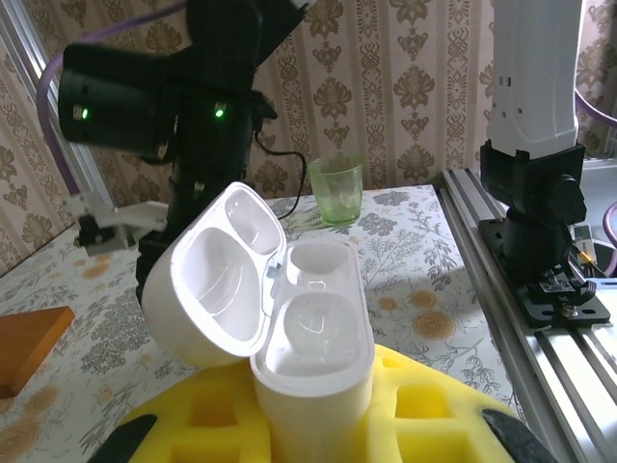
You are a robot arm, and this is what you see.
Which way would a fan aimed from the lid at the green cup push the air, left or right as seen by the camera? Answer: right
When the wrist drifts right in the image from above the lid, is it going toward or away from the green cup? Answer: toward
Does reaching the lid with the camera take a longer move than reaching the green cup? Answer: no
